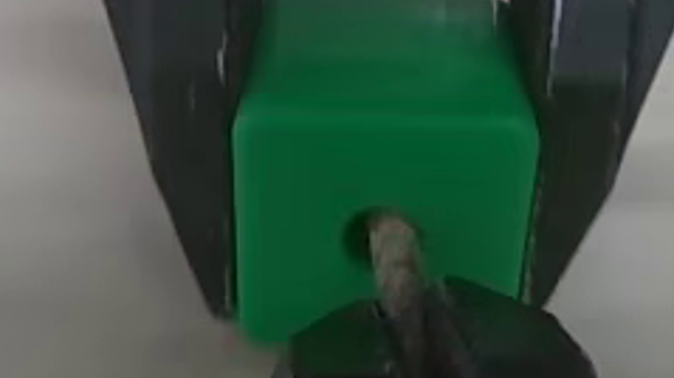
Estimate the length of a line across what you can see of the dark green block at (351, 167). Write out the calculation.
Real size ≈ 2.8 cm
Edge pixels: (232, 167), (537, 167)
Apparent size = 537 − 232 = 305 px
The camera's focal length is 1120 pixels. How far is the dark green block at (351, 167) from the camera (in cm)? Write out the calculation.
Distance = focal length × real size ÷ apparent size = 1120 × 2.8 ÷ 305 = 10.3 cm
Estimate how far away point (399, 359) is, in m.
0.082
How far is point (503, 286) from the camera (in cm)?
10.7
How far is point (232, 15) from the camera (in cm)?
10.7
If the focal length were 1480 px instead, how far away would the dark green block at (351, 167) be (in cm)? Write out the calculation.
Distance = focal length × real size ÷ apparent size = 1480 × 2.8 ÷ 305 = 13.6 cm
